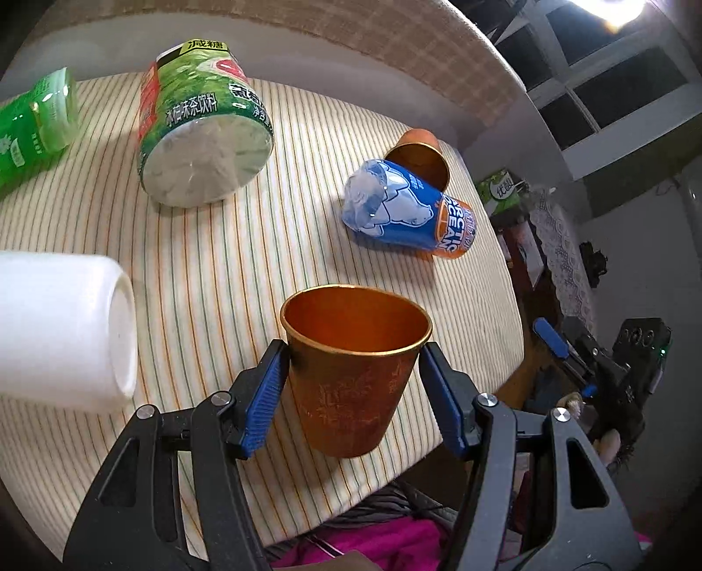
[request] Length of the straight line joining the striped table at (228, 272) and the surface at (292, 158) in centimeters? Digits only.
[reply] 12.1
